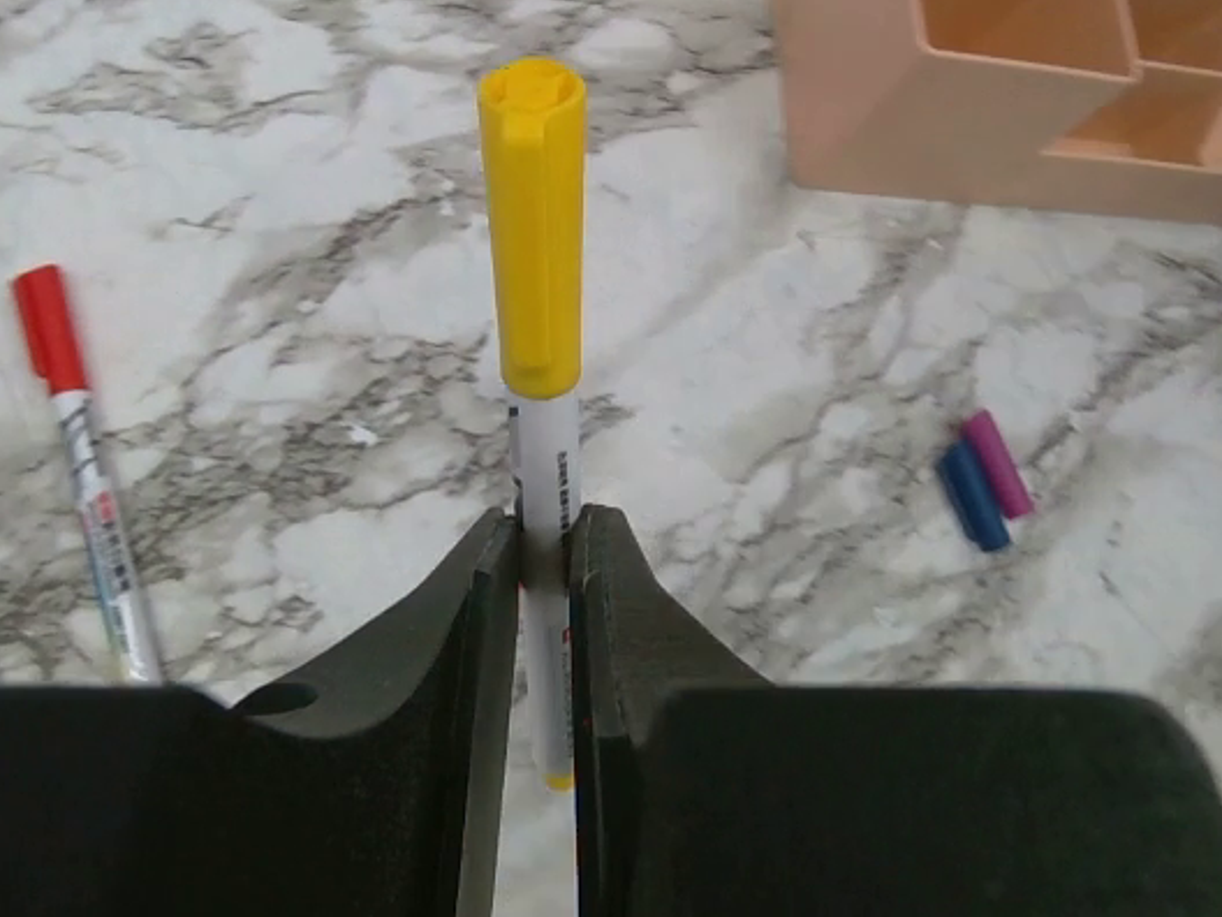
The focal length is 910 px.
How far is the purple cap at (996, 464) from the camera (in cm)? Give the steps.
Actual size ≈ 4.0 cm
Edges: (974, 417), (1021, 515)
Apparent size = √((1021 − 974)² + (515 − 417)²) = 109 px
Depth = focal length × actual size ÷ apparent size = 910 × 4.0 ÷ 109 = 33.4 cm
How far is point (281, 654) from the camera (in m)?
0.270
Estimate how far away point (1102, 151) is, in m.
0.391
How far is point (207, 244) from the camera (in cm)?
29.5
